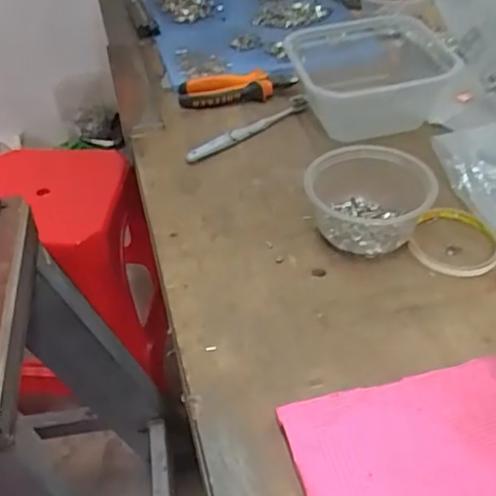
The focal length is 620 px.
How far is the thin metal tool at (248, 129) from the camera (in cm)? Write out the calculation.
Opposite edges: (186, 160), (306, 99)
Actual size across the view ~ 15.9 cm
Apparent size = sqrt((306 - 186)**2 + (160 - 99)**2) = 135 px
Distance from the camera = focal length * actual size / apparent size = 620 * 15.9 / 135 = 73.0 cm
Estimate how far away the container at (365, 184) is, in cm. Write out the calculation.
Opposite edges: (303, 188), (439, 188)
Actual size across the view ~ 12.7 cm
Apparent size = 439 - 303 = 136 px
Distance from the camera = focal length * actual size / apparent size = 620 * 12.7 / 136 = 57.9 cm
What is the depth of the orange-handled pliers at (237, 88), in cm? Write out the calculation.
Opposite edges: (178, 94), (298, 81)
Actual size across the view ~ 15.3 cm
Apparent size = sqrt((298 - 178)**2 + (94 - 81)**2) = 121 px
Distance from the camera = focal length * actual size / apparent size = 620 * 15.3 / 121 = 78.4 cm
